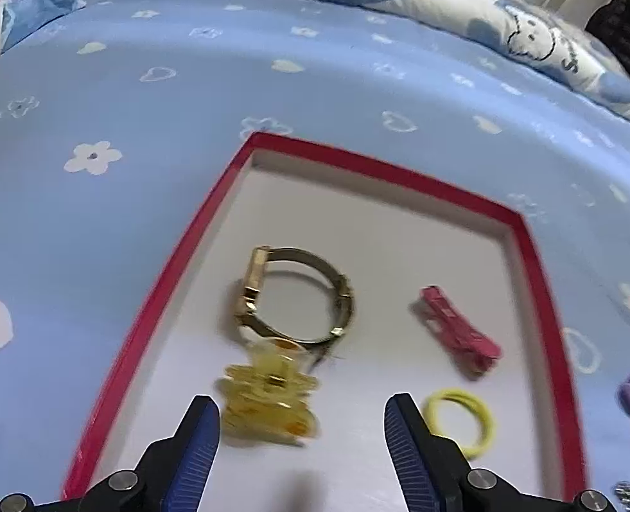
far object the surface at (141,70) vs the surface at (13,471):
the surface at (141,70)
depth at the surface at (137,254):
205 mm
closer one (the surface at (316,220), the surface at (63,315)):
the surface at (63,315)
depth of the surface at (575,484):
138 mm
